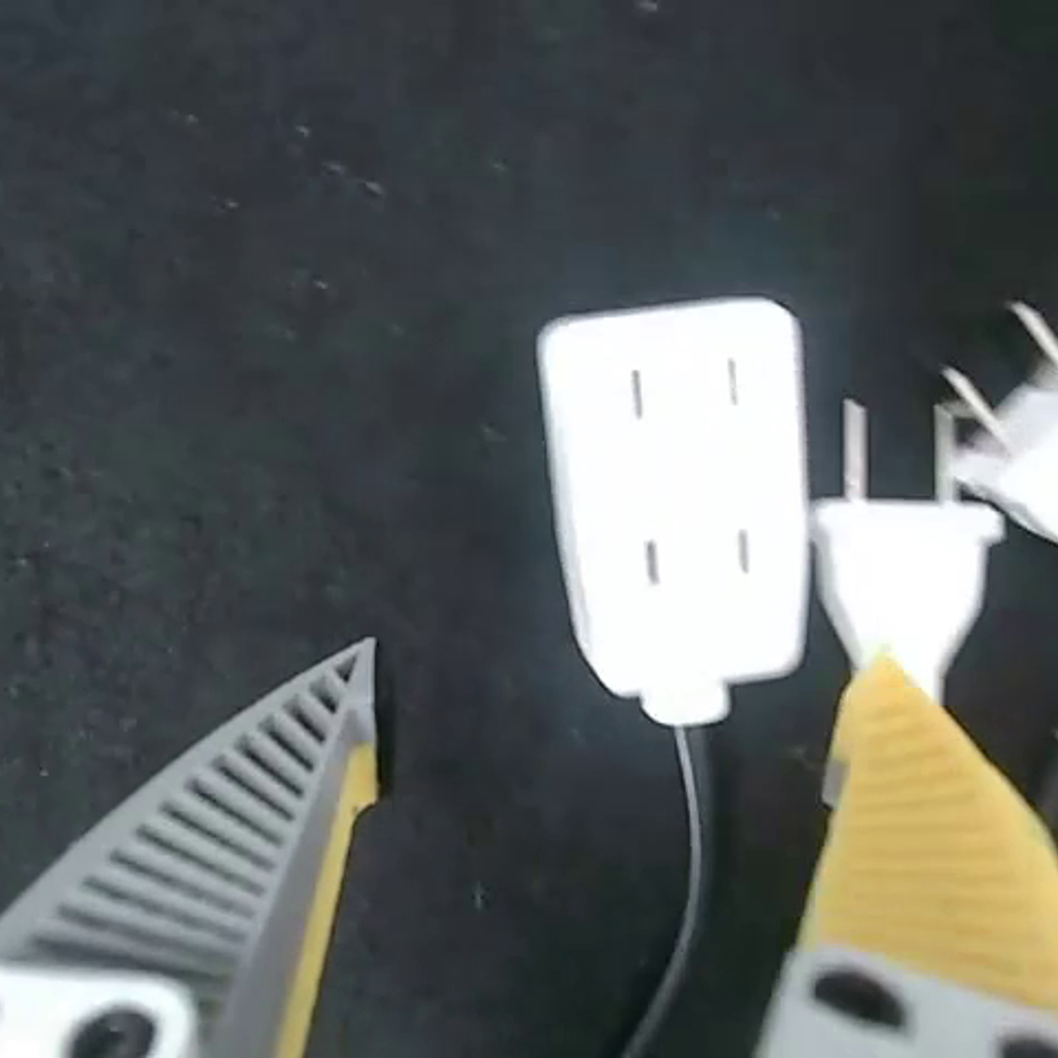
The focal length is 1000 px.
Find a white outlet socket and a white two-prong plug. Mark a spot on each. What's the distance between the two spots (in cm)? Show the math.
White outlet socket: pixel (673, 494), depth ≈ 12.8 cm
White two-prong plug: pixel (904, 571), depth ≈ 13.3 cm
Offset across the image ≈ 3.3 cm
Depth offset = 13.3 − 12.8 = 0.5 cm
Straight-line distance = √(offset across the image² + depth offset²) = √(3.3² + 0.5²) = 3.3 cm
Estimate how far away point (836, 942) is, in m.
0.080
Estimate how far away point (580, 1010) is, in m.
0.169
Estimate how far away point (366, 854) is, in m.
0.160
